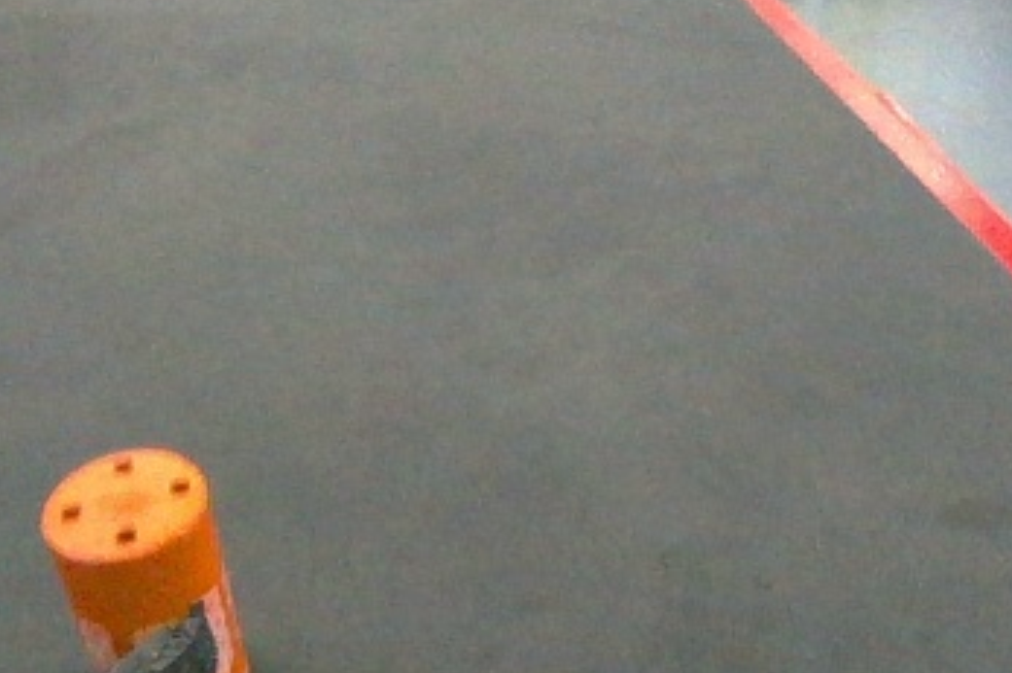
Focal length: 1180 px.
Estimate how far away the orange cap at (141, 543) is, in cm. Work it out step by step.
True span ≈ 4.1 cm
Edge pixels: (62, 575), (211, 516)
Span in pixels = sqrt((211 - 62)^2 + (575 - 516)^2) = 160 px
Distance = focal length * true span / span in pixels = 1180 * 4.1 / 160 = 30.2 cm
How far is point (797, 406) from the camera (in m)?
0.512
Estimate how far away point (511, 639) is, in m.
0.393
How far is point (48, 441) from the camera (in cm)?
48.6
